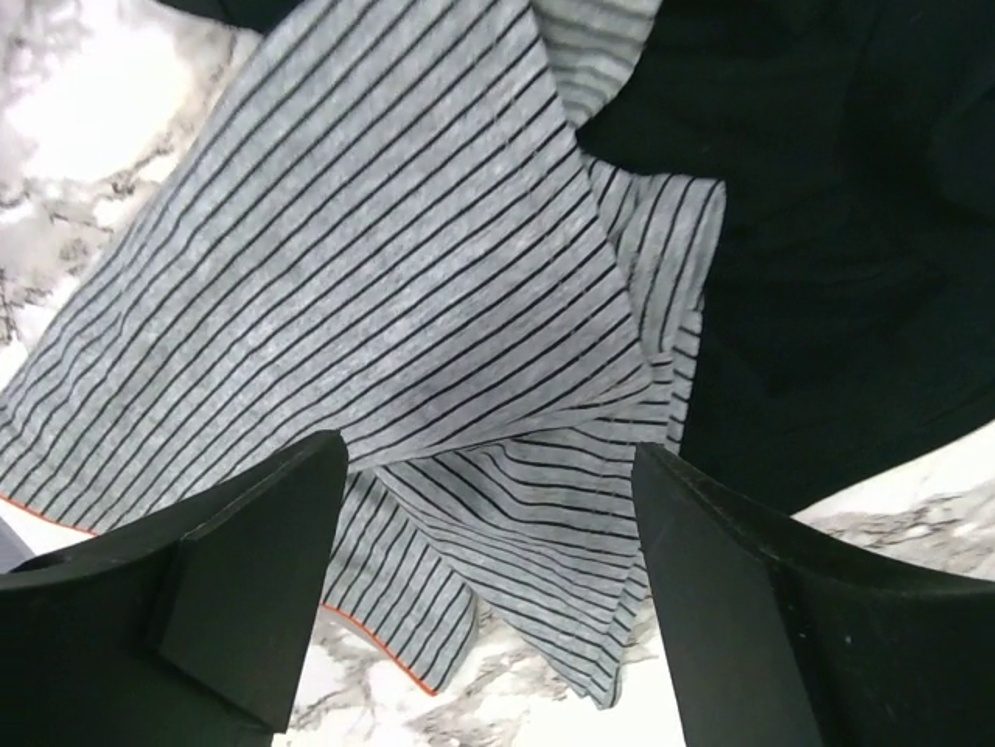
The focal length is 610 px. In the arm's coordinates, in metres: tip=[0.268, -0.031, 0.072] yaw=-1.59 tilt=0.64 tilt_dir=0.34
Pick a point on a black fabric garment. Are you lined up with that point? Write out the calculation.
Black fabric garment: pixel (841, 115)
Spot straight below the gripper: (504, 420)
Offset right in the image ≈ 0.080 m
Offset up in the image ≈ 0.081 m
Image right, in the arm's axes = (cos(yaw), sin(yaw)) = (cos(-1.59), sin(-1.59)) = (-0.019, -1.000)
Image up, in the arm's axes = (-sin(yaw), cos(yaw)) = (1.000, -0.019)
Move = offset right × image right + offset up × image up = 0.080 × (-0.019, -1.000) + 0.081 × (1.000, -0.019) = (0.079, -0.082) m
Goal = tip + move = (0.268, -0.031) + (0.079, -0.082) = (0.347, -0.113) m
Length of the move = √(0.079² + (-0.082)²) = 0.114 m
Lined up (within 0.02 m)? 0.114 ≥ 0.02, so no
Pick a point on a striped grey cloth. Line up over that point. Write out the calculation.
Striped grey cloth: pixel (384, 256)
Spot straight below the gripper: (504, 420)
Offset right in the image ≈ -0.035 m
Offset up in the image ≈ 0.046 m
Image right, in the arm's axes = (cos(yaw), sin(yaw)) = (cos(-1.59), sin(-1.59)) = (-0.019, -1.000)
Image up, in the arm's axes = (-sin(yaw), cos(yaw)) = (1.000, -0.019)
Move = offset right × image right + offset up × image up = -0.035 × (-0.019, -1.000) + 0.046 × (1.000, -0.019) = (0.047, 0.034) m
Goal = tip + move = (0.268, -0.031) + (0.047, 0.034) = (0.315, 0.003) m
Length of the move = √(0.047² + 0.034²) = 0.058 m
Lined up to begin with (within 0.02 m)? 0.058 ≥ 0.02, so no
